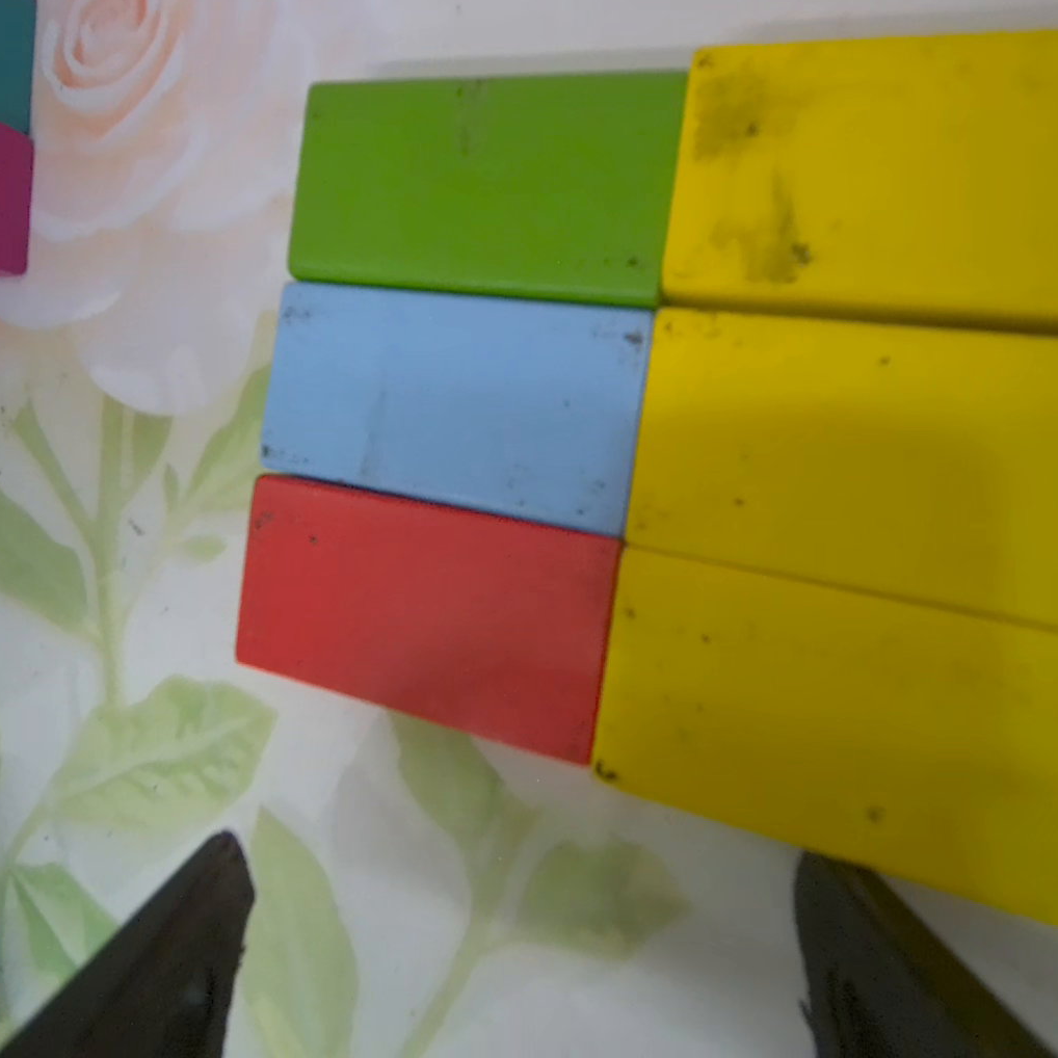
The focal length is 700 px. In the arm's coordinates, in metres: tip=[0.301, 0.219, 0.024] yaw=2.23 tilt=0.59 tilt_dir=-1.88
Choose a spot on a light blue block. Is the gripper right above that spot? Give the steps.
Light blue block: pixel (471, 401)
Spot straight below the gripper: (564, 801)
Error right in the picture ≈ -0.010 m
Error up in the picture ≈ 0.059 m
Picture right, in the arm's axes = (cos(yaw), sin(yaw)) = (cos(2.23), sin(2.23)) = (-0.612, 0.790)
Picture up, in the arm's axes = (-sin(yaw), cos(yaw)) = (-0.790, -0.612)
Move = error right * picture right + error up * picture up = -0.010 * (-0.612, 0.790) + 0.059 * (-0.790, -0.612) = (-0.040, -0.044) m
Goal = tip + move = (0.301, 0.219) + (-0.040, -0.044) = (0.261, 0.175) m
Length of the move = sqrt((-0.040)^2 + (-0.044)^2) = 0.059 m
Lined up (within 0.02 m)? 0.059 >= 0.02, so no
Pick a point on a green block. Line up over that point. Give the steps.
Green block: pixel (471, 185)
Spot straight below the gripper: (564, 801)
Error right in the picture ≈ -0.011 m
Error up in the picture ≈ 0.089 m
Picture right, in the arm's axes = (cos(yaw), sin(yaw)) = (cos(2.23), sin(2.23)) = (-0.612, 0.790)
Picture up, in the arm's axes = (-sin(yaw), cos(yaw)) = (-0.790, -0.612)
Move = error right * picture right + error up * picture up = -0.011 * (-0.612, 0.790) + 0.089 * (-0.790, -0.612) = (-0.064, -0.063) m
Goal = tip + move = (0.301, 0.219) + (-0.064, -0.063) = (0.237, 0.156) m
Length of the move = sqrt((-0.064)^2 + (-0.063)^2) = 0.090 m
Lined up already (within 0.02 m)? 0.090 >= 0.02, so no
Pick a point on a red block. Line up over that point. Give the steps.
Red block: pixel (429, 609)
Spot straight below the gripper: (564, 801)
Error right in the picture ≈ -0.017 m
Error up in the picture ≈ 0.030 m
Picture right, in the arm's axes = (cos(yaw), sin(yaw)) = (cos(2.23), sin(2.23)) = (-0.612, 0.790)
Picture up, in the arm's axes = (-sin(yaw), cos(yaw)) = (-0.790, -0.612)
Move = error right * picture right + error up * picture up = -0.017 * (-0.612, 0.790) + 0.030 * (-0.790, -0.612) = (-0.013, -0.032) m
Goal = tip + move = (0.301, 0.219) + (-0.013, -0.032) = (0.288, 0.187) m
Length of the move = sqrt((-0.013)^2 + (-0.032)^2) = 0.035 m
Lined up already (within 0.02 m)? 0.035 >= 0.02, so no
